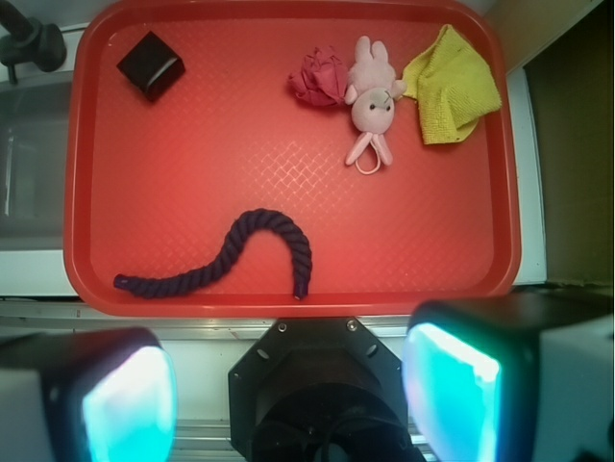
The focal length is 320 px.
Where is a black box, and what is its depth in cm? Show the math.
Pixel: (150, 64)
Endpoints: (133, 47), (171, 85)
Size in the image = √((171 − 133)² + (85 − 47)²) = 54 px
Real size ≈ 4.5 cm
Distance from the camera = focal length × real size / size in the image = 320 × 4.5 / 54 = 26.7 cm
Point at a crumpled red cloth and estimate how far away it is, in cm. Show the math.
Pixel: (320, 77)
Endpoints: (288, 77), (347, 77)
Size in the image = 347 − 288 = 59 px
Real size ≈ 5.0 cm
Distance from the camera = focal length × real size / size in the image = 320 × 5.0 / 59 = 27.1 cm
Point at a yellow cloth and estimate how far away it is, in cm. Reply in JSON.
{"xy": [450, 85], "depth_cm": 26.4}
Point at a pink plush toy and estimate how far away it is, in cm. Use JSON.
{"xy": [370, 100], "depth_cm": 25.6}
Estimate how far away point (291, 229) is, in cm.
26.5
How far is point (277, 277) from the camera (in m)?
0.273
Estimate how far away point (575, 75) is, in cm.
24.9
